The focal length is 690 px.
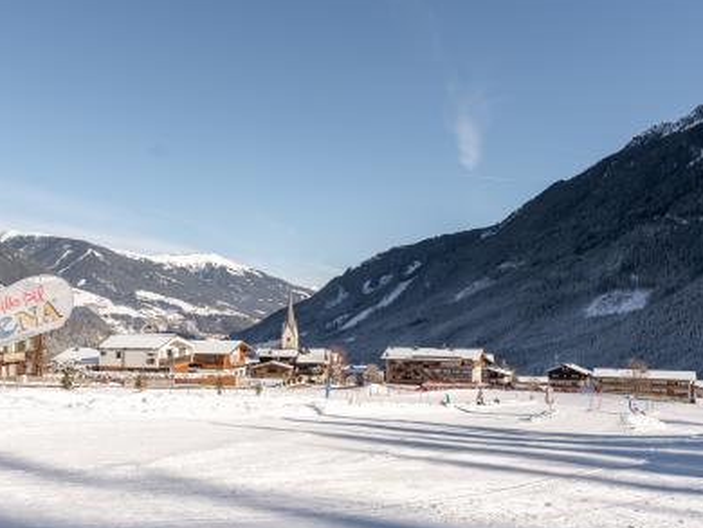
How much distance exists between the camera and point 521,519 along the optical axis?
8.54 m

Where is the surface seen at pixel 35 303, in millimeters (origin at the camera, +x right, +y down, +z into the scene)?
(-13186, 1695, 28552)

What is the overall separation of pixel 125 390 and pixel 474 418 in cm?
1697

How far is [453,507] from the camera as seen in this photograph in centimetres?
921

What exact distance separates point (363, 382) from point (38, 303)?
41.9 meters

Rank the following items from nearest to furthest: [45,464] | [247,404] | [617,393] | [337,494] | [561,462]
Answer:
[337,494], [45,464], [561,462], [247,404], [617,393]

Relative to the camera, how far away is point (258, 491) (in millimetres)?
10029

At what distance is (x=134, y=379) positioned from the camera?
42435 millimetres

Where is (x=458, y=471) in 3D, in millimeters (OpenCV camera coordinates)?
(1964, 3819, 12546)

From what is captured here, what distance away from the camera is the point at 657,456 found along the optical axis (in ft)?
53.9

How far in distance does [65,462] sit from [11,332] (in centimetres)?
1779

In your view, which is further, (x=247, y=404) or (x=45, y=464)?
(x=247, y=404)

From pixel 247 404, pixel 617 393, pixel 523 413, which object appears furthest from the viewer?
pixel 617 393

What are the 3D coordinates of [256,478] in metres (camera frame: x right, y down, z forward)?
(-1.55, 3.53, 11.14)

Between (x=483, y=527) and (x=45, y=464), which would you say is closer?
(x=483, y=527)

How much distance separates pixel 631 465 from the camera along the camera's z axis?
14411 mm

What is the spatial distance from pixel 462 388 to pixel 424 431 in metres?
41.4

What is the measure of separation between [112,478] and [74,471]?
3.55ft

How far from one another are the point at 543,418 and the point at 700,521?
22.4 m

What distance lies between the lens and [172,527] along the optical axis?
7.50 m

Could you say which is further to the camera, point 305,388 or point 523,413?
point 305,388

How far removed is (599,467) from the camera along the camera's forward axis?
45.7 feet

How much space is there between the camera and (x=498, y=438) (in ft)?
65.1
